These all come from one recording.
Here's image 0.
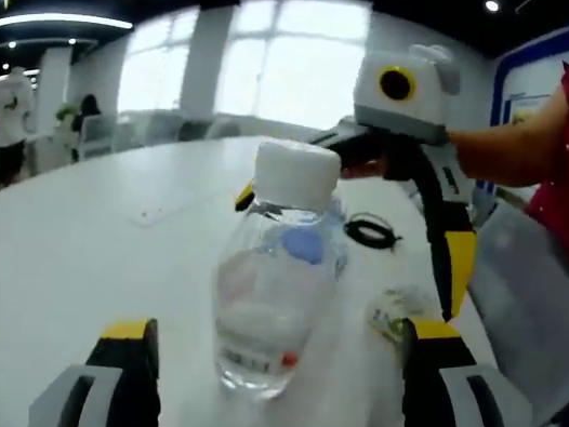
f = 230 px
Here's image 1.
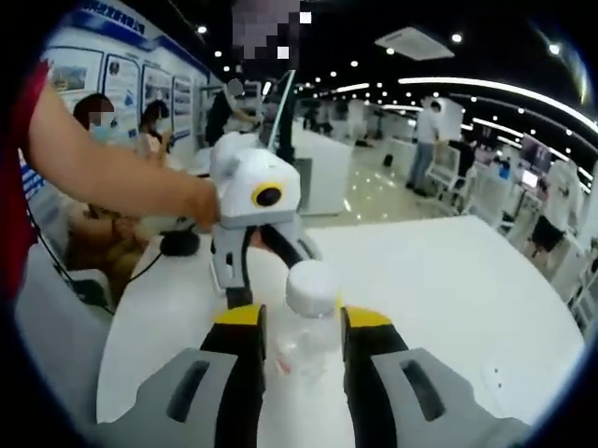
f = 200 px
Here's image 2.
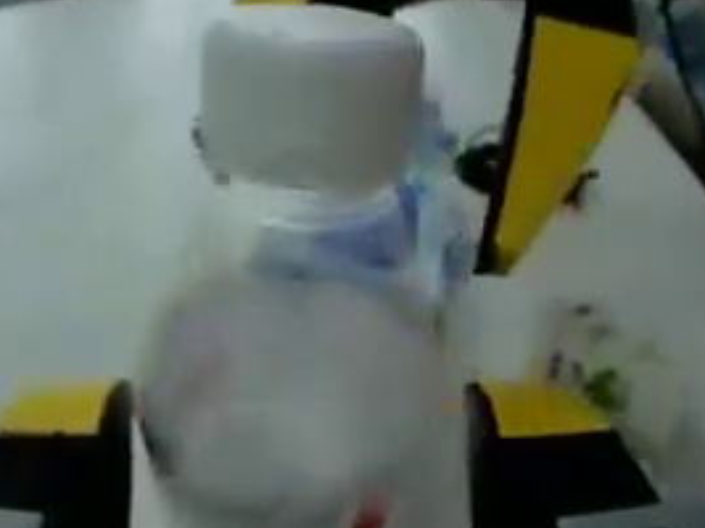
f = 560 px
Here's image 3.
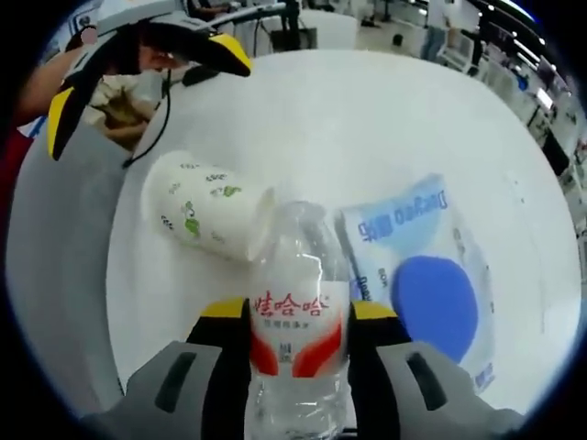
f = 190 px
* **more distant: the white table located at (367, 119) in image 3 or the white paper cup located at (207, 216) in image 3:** white table
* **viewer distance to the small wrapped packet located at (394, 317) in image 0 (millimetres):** 187
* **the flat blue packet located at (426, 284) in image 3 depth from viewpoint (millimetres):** 114
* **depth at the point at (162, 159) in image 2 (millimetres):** 420
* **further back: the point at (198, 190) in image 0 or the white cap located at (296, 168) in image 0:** point at (198, 190) in image 0
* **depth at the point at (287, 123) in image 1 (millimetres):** 597
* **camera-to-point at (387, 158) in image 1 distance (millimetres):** 4370
